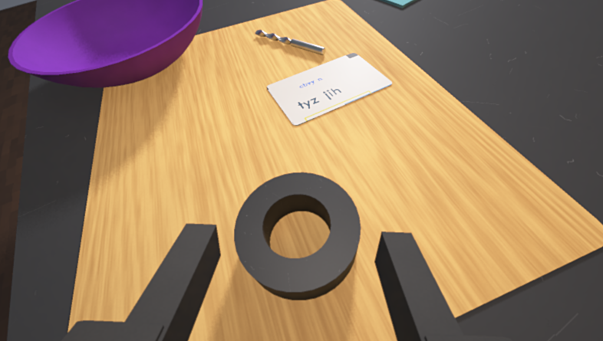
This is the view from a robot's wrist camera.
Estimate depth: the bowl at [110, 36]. The bowl at [110, 36] sits about 10.8 inches away.
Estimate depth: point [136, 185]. Point [136, 185] sits about 6.6 inches away.
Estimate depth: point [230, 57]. Point [230, 57] sits about 9.7 inches away.
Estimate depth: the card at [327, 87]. The card at [327, 87] sits about 8.1 inches away.
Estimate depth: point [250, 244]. Point [250, 244] sits about 4.7 inches away.
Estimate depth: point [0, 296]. Point [0, 296] sits about 42.6 inches away.
